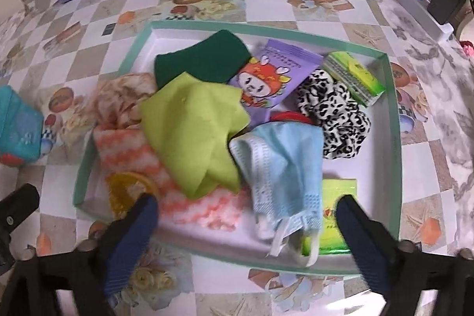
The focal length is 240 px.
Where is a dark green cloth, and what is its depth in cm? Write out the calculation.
Location: (201, 60)
Edge pixels: (156, 83), (246, 47)
Apparent size = √((246 - 156)² + (83 - 47)²) = 97 px
Physical size ≈ 9.7 cm
Distance = focal length · physical size / apparent size = 240 · 9.7 / 97 = 24.0 cm
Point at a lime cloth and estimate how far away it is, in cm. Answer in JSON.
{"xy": [193, 122], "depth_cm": 15.8}
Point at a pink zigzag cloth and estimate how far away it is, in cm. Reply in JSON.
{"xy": [131, 154], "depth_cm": 17.8}
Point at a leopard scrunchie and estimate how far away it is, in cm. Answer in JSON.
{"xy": [338, 118], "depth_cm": 19.5}
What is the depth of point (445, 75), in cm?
25.8
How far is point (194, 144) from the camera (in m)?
0.16
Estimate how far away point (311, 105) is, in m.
0.21
